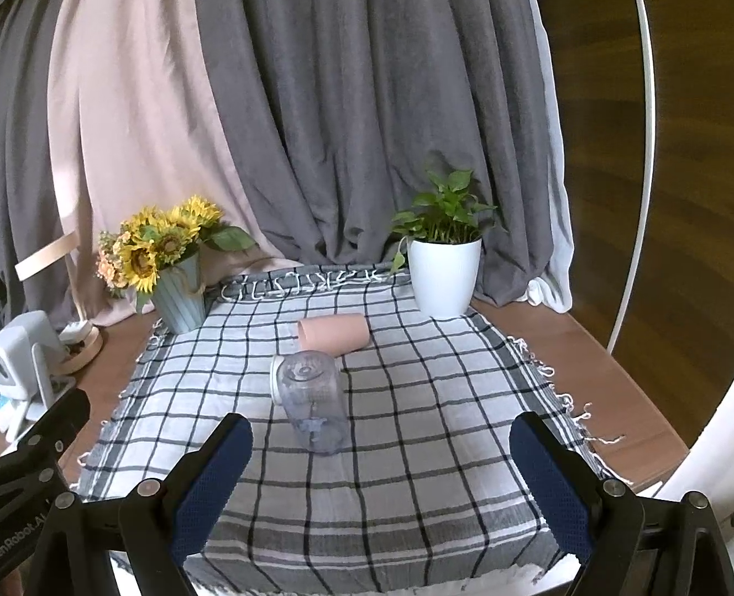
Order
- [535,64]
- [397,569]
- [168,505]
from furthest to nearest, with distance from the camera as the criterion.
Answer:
[535,64] → [397,569] → [168,505]

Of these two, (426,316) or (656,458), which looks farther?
(426,316)

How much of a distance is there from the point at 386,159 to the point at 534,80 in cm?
37.4

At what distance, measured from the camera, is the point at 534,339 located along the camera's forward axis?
572mm

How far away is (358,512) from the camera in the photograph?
1.020 ft

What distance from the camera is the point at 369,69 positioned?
0.552 m

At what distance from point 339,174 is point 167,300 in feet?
1.484

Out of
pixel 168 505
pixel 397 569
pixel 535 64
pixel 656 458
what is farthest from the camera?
pixel 535 64

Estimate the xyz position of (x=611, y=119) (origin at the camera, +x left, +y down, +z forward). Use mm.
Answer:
(-410, -318, 410)

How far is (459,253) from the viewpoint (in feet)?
1.902

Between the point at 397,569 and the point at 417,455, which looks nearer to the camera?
the point at 397,569

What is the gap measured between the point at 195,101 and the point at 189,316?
0.491 m

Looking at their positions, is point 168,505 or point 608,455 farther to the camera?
point 608,455

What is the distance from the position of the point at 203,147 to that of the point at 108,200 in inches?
10.57

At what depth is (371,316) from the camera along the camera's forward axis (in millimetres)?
680

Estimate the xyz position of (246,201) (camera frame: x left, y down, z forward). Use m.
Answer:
(0.296, -0.238, 0.776)

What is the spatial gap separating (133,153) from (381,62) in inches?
22.99

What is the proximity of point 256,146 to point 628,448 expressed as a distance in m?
0.840

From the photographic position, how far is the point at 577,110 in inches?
19.33

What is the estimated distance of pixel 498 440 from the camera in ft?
1.245

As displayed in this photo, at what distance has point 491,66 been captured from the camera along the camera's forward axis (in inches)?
18.86

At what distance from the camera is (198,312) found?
2.281 feet

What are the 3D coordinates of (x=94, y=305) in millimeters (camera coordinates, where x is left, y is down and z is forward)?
(789, 4, 751)
